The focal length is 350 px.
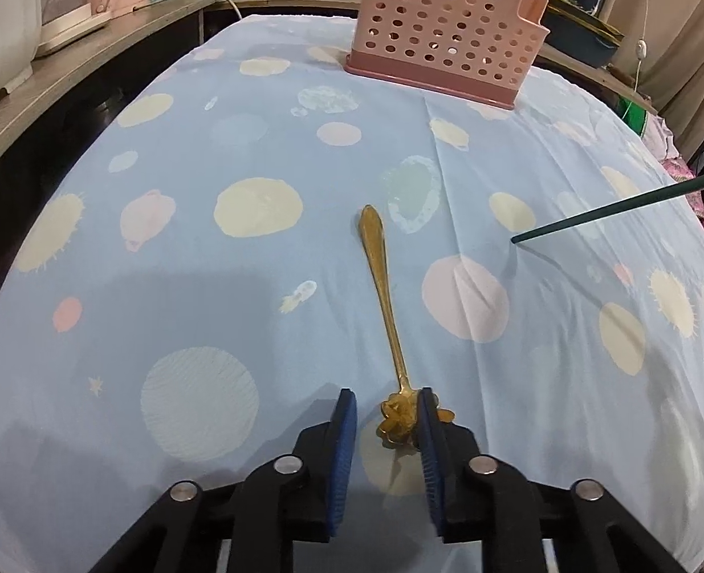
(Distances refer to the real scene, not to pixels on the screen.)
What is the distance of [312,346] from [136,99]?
0.293 meters

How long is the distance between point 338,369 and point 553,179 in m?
0.230

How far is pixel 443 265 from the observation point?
171 millimetres

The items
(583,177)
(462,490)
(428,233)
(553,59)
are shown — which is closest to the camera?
(462,490)

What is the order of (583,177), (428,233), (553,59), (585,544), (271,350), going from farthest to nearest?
(553,59), (583,177), (428,233), (271,350), (585,544)

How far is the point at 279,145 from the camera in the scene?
0.212m

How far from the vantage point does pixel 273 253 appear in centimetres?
16.2

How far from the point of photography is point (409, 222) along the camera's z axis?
0.605 feet

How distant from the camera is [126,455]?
0.335 feet

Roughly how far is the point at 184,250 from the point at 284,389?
85 mm

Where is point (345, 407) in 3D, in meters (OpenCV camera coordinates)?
(-0.002, 0.038, 0.106)

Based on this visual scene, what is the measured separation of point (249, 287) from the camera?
15.0 cm

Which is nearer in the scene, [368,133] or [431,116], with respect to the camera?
[368,133]

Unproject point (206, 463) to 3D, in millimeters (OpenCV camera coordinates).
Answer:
(-54, 62, 107)

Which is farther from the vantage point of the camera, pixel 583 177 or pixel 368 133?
pixel 583 177

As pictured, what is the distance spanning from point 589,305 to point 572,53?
0.853 m

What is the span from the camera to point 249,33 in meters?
0.356

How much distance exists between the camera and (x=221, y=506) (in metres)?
0.067

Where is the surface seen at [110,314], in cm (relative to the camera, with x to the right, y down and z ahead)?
(-11.2, 1.1, 13.3)

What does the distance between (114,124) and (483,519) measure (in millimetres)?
340

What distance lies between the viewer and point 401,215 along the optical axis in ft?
0.615

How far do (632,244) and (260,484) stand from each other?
29.5cm

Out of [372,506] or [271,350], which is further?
[271,350]
